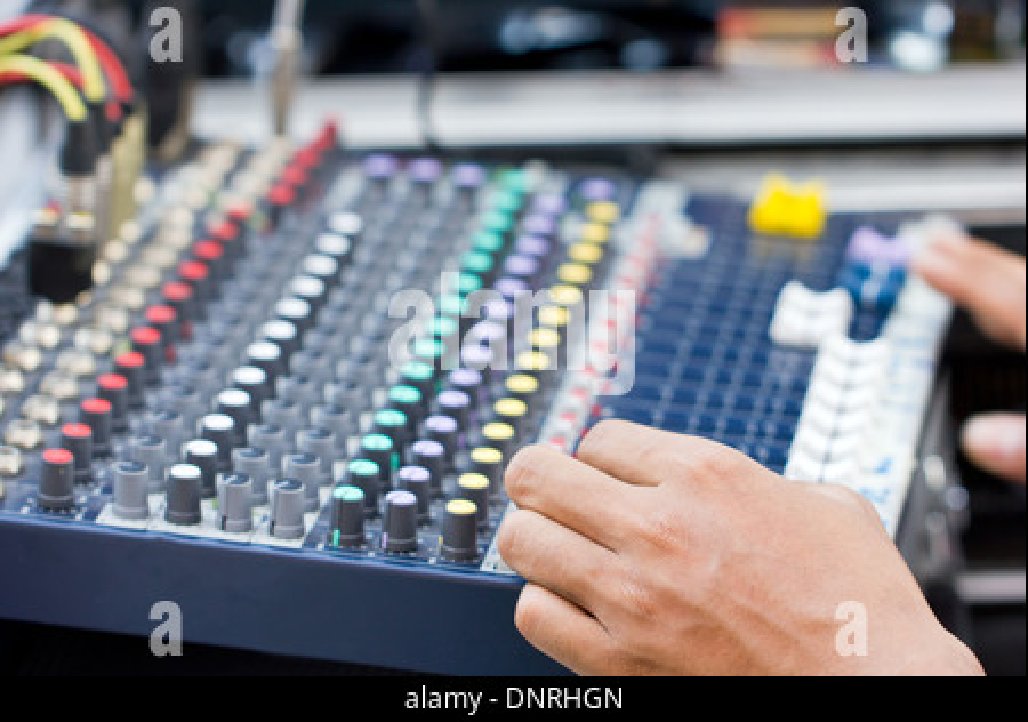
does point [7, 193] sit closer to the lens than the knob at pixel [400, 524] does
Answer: Nope.
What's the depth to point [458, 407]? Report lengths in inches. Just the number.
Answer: 31.0
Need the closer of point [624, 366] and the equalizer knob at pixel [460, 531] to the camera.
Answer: equalizer knob at pixel [460, 531]
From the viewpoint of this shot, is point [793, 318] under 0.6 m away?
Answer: Nope.
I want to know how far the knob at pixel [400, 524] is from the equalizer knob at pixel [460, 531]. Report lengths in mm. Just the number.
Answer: 18
